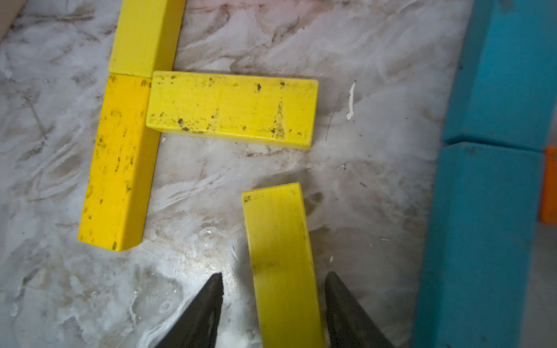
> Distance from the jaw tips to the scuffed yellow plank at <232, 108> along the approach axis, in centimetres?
3.8 cm ahead.
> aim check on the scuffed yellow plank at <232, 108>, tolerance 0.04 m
No
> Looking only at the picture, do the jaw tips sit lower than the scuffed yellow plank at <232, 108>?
Yes.
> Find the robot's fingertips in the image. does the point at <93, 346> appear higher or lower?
In the image, the point at <93, 346> appears lower than the robot's fingertips.
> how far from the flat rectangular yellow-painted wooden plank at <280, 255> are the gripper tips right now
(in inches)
0.7 in away.
